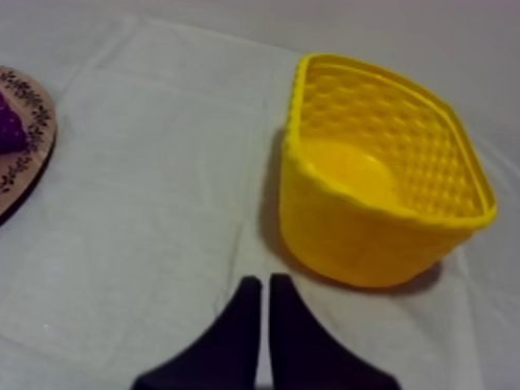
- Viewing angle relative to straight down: 46 degrees
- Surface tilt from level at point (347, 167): 1 degree
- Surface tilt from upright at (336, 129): 10 degrees
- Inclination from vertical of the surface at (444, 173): 10 degrees
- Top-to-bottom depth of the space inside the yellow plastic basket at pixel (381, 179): 10.3 centimetres
